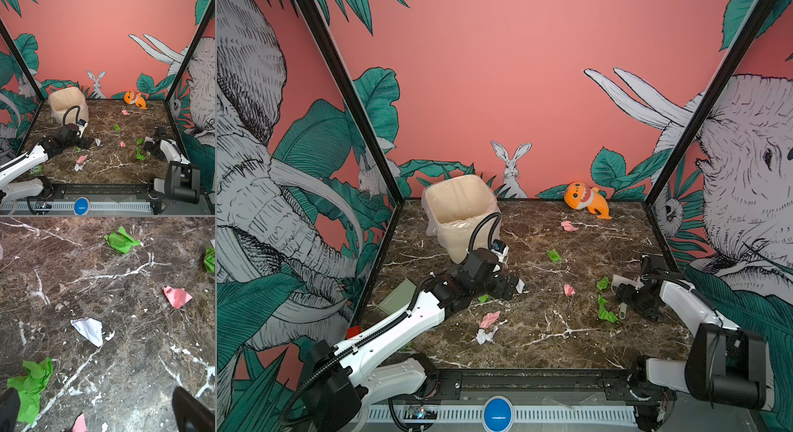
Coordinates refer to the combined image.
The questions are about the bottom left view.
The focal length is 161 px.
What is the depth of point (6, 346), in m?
0.253
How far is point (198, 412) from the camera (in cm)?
7.3
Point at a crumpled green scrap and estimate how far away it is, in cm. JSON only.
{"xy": [31, 386], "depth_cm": 21.8}
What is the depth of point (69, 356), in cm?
26.2
